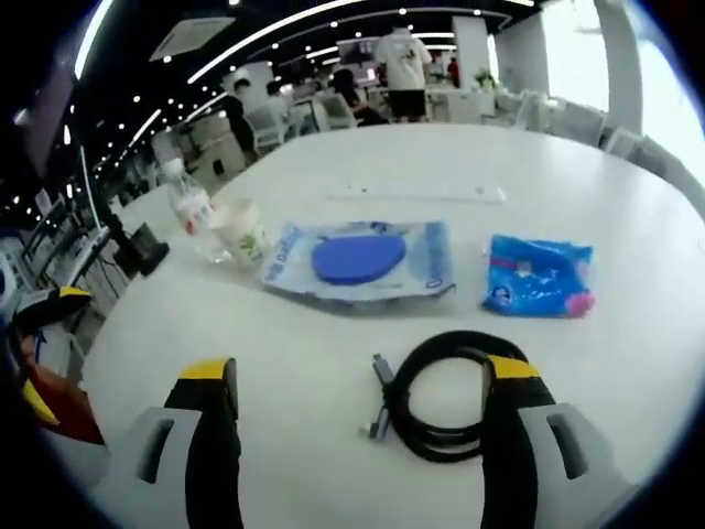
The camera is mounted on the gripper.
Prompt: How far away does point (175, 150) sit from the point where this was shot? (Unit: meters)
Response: 3.499 meters

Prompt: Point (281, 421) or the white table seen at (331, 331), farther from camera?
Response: the white table seen at (331, 331)

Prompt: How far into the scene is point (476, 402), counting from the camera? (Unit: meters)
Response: 0.131 meters

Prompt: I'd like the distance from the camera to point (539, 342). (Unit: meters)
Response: 0.147 meters

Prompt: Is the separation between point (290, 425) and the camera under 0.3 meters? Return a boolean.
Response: true

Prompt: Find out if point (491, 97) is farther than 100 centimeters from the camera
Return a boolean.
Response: true

